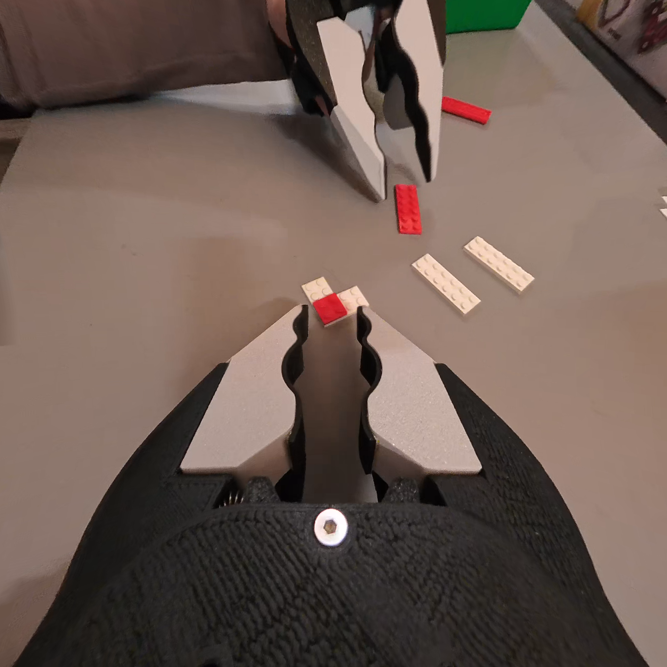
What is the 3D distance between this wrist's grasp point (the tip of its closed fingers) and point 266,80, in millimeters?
247

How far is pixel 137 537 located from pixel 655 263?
1.055 ft

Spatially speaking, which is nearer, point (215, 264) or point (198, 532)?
point (198, 532)

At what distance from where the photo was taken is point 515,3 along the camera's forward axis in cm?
31.8

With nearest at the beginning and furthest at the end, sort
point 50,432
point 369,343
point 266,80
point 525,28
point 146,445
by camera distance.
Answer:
point 146,445, point 369,343, point 50,432, point 266,80, point 525,28

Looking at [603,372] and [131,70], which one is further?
[131,70]

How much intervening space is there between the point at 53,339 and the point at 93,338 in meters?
0.022

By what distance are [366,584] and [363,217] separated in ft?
0.689

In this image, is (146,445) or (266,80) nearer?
(146,445)

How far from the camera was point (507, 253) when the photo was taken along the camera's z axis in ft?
0.662

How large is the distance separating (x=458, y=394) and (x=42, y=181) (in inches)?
12.49

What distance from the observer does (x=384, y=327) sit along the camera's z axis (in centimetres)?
11.5

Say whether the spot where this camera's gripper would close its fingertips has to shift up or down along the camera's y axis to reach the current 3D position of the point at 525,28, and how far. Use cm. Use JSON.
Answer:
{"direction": "up", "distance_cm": 36.3}

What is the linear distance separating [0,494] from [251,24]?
343 millimetres

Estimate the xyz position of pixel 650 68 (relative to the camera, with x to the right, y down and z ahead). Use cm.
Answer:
(33.8, -28.3, 29.9)

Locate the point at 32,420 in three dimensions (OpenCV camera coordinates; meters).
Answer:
(-0.155, 0.045, 0.144)

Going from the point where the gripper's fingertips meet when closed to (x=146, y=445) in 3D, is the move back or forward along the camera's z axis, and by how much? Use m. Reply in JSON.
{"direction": "back", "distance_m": 0.085}

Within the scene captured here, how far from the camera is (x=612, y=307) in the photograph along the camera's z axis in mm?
186

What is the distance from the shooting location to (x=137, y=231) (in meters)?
0.197

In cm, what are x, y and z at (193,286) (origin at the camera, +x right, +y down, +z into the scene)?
(-9.0, -3.0, 18.1)

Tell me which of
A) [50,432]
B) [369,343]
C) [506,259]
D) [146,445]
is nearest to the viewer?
[146,445]

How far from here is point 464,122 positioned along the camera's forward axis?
264 millimetres

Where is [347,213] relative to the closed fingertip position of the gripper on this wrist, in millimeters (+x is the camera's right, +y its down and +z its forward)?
(11, -77, 58)

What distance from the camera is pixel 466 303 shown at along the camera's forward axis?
178 mm

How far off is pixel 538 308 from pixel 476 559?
18.5 cm

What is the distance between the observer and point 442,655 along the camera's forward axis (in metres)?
0.038

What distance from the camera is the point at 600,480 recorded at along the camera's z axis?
0.470 feet
